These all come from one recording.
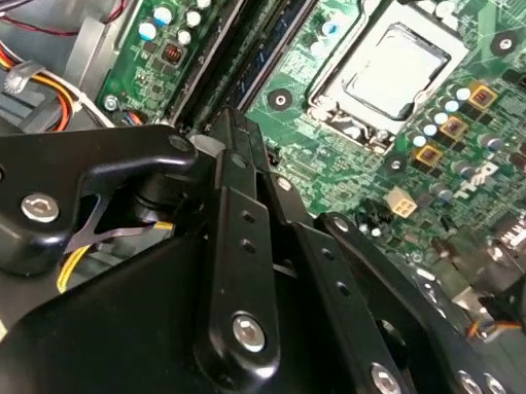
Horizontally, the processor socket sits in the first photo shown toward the right.
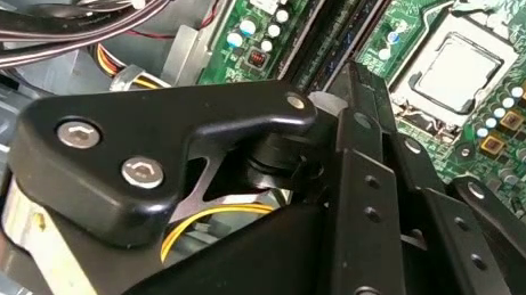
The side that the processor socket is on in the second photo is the right.
